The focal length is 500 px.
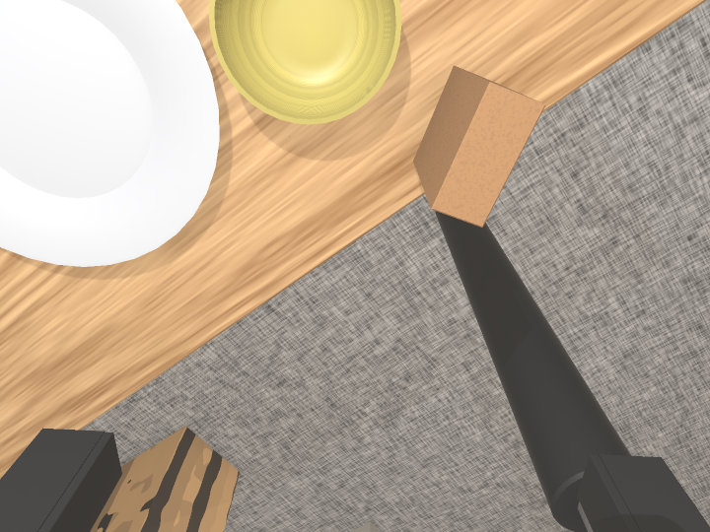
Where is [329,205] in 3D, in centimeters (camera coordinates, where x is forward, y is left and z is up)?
(35.4, 1.8, 4.3)

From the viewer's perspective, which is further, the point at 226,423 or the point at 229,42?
the point at 226,423

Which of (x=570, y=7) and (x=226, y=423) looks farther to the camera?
(x=226, y=423)

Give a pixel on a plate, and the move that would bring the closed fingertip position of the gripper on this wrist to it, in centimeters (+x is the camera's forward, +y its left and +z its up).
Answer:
(101,128), offset (21.6, 16.6, 13.5)

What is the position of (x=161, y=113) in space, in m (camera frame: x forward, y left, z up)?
(0.321, 0.125, 0.098)

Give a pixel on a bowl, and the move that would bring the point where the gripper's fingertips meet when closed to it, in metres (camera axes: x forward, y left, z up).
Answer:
[306, 53], offset (0.195, 0.029, 0.175)

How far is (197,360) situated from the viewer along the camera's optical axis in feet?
4.53

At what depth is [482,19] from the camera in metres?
0.30

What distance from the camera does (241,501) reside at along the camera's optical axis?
1628 mm

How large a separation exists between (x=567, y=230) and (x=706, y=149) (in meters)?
0.34

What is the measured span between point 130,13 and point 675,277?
4.434 ft

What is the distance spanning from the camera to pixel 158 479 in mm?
1321

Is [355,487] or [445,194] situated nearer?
[445,194]

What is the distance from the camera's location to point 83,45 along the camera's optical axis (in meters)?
0.31

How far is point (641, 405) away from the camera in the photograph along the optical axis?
56.38 inches

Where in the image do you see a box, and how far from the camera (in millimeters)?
(473, 145), 236 millimeters

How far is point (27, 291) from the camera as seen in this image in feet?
1.27

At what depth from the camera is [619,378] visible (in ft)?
4.57

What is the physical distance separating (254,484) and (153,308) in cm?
137.8

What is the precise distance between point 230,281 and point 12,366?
0.689ft
